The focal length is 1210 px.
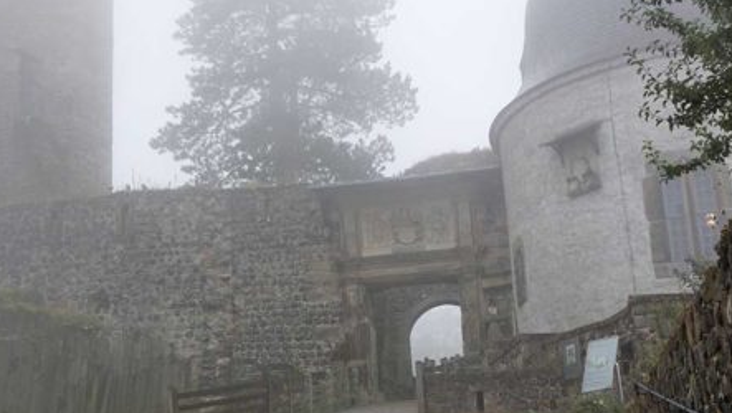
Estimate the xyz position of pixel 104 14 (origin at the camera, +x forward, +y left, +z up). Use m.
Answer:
(38.83, 8.50, 6.28)

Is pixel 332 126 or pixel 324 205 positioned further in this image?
pixel 332 126

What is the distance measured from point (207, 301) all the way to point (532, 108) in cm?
811

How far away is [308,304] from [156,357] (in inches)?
139

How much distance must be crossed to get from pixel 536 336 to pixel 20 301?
12212 millimetres

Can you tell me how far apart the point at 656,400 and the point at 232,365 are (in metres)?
15.7

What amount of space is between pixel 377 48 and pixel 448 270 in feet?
44.8

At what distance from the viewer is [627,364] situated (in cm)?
1558

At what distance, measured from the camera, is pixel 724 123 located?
449 inches

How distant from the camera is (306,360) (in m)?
25.7

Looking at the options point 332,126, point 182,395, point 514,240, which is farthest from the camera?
point 332,126

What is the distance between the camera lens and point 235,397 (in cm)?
2078

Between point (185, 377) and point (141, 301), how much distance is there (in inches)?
89.0

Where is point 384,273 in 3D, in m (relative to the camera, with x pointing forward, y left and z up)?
(26.53, -0.37, -1.45)

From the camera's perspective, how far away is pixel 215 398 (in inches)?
819

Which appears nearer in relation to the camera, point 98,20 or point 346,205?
point 346,205

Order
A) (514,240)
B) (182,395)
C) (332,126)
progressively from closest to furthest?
(182,395) < (514,240) < (332,126)

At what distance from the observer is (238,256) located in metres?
26.6

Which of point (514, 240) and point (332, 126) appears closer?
point (514, 240)

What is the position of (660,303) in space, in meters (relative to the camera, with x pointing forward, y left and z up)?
(16.12, -3.76, -1.24)

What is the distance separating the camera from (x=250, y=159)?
35.9 m

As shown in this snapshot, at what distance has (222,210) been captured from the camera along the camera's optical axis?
2685 centimetres

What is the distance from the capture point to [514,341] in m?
20.0
